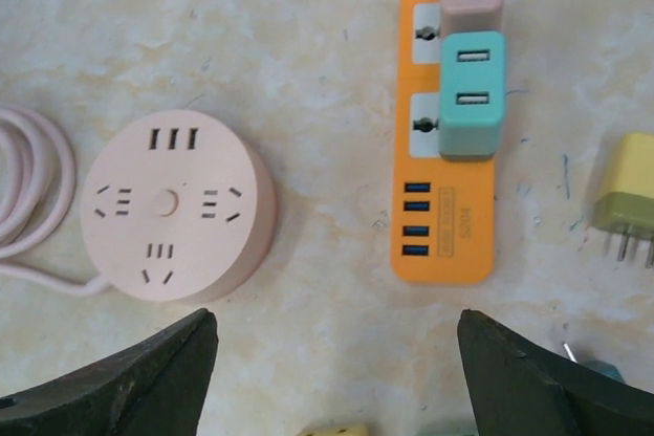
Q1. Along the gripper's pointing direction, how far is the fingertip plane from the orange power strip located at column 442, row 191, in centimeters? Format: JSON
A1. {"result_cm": 8.4}

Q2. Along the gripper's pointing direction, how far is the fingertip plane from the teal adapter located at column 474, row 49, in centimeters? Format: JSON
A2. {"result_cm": 9.6}

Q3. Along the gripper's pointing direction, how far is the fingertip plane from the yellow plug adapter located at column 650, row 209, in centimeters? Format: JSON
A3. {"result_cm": 6.7}

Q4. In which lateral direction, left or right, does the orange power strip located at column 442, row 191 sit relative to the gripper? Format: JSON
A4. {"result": "right"}

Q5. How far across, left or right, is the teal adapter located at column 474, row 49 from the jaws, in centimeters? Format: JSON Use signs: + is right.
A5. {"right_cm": 5.2}

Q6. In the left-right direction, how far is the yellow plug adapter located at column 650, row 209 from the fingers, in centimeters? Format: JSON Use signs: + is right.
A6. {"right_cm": 14.0}

